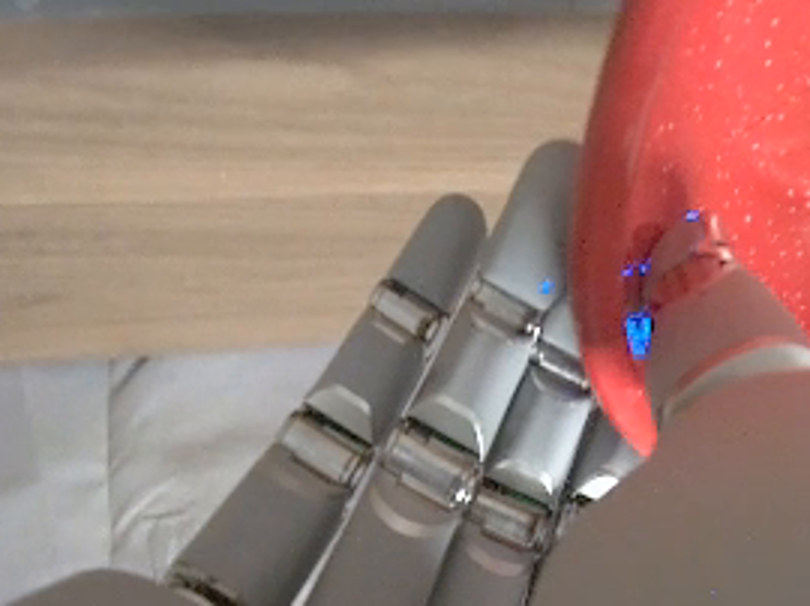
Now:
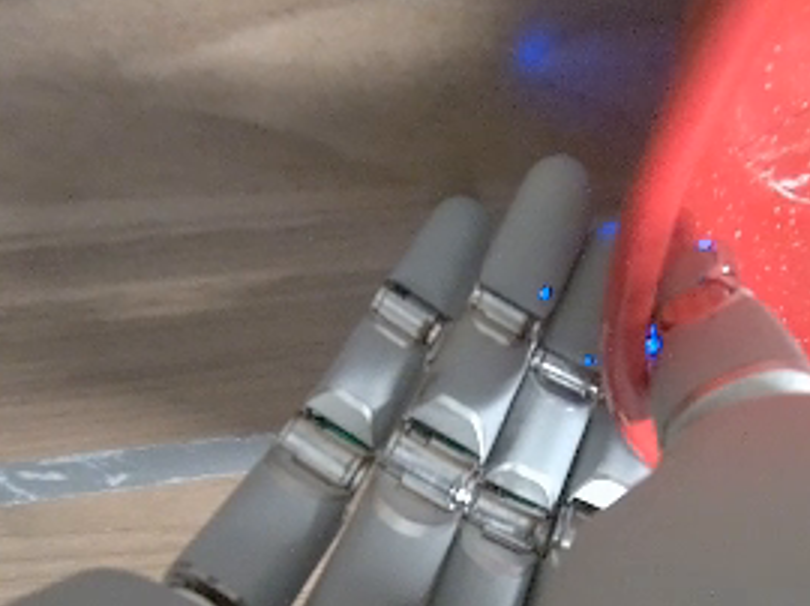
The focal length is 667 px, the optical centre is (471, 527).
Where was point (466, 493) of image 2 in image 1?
moved
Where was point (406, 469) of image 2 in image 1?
moved
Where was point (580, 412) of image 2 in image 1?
moved
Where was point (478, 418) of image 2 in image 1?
moved
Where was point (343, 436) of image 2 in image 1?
moved
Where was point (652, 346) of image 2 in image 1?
moved
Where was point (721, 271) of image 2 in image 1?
moved
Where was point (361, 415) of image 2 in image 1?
moved
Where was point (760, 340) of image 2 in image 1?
moved
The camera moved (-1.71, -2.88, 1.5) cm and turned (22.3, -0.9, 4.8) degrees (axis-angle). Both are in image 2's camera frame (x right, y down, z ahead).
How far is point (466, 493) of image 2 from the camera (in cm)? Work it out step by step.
Match in image 1: it moved, so can't triangulate
Estimated depth ≈ 11.1 cm
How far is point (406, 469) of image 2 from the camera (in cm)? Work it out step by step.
Match in image 1: it moved, so can't triangulate
Estimated depth ≈ 10.8 cm
